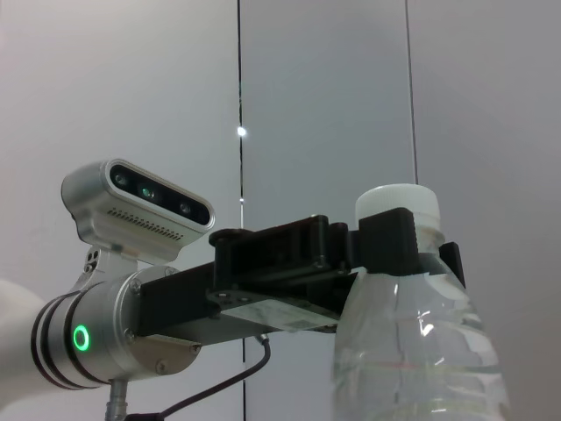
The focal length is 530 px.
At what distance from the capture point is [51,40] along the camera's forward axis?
0.795m

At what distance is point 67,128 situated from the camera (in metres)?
0.794

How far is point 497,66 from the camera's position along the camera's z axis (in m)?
0.559

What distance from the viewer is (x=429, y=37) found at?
25.02 inches

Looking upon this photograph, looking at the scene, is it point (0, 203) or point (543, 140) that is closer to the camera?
point (543, 140)

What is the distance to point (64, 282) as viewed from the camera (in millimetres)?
769

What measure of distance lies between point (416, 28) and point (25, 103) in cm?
54.6

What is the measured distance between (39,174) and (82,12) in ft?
0.874

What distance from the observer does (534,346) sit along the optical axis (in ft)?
1.673

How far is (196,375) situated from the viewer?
86.9 cm

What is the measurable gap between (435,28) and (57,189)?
1.836 feet

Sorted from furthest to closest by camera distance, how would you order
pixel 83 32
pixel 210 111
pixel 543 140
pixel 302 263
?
pixel 210 111 > pixel 83 32 > pixel 543 140 > pixel 302 263

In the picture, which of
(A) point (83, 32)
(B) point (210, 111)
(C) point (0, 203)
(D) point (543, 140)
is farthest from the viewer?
(B) point (210, 111)

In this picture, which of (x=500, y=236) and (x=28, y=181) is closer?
(x=500, y=236)

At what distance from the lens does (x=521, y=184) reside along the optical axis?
53.0cm

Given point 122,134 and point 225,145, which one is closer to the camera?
point 122,134

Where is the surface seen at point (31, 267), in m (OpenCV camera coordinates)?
(-0.356, 0.078, 0.747)

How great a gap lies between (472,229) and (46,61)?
639 millimetres

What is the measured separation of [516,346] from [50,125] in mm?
674

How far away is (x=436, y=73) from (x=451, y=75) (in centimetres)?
2.3

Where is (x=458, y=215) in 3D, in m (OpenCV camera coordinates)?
(0.189, 0.004, 0.588)

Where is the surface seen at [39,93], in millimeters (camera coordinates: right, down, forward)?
(-358, -171, 776)

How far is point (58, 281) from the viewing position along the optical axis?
0.764 m
